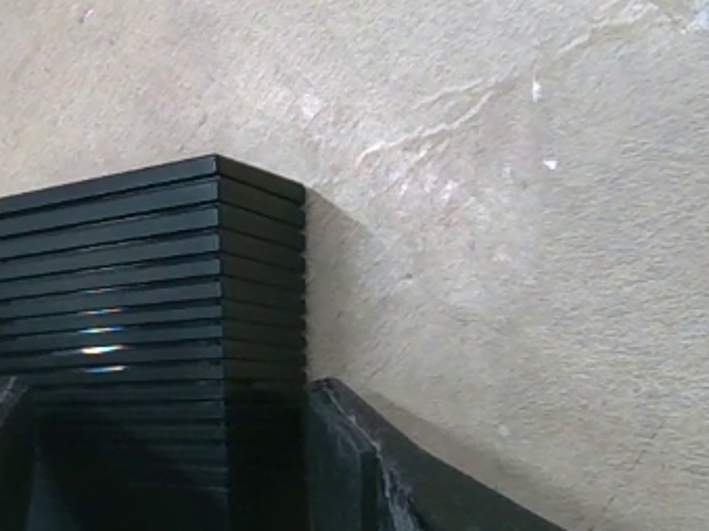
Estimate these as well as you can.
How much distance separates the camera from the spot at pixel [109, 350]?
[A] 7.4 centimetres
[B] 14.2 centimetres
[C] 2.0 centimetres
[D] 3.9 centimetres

B

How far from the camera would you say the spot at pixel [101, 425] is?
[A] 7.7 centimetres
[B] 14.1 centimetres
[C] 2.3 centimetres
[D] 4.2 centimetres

B

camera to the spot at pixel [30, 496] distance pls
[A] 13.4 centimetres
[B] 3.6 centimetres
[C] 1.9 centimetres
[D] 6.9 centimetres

A

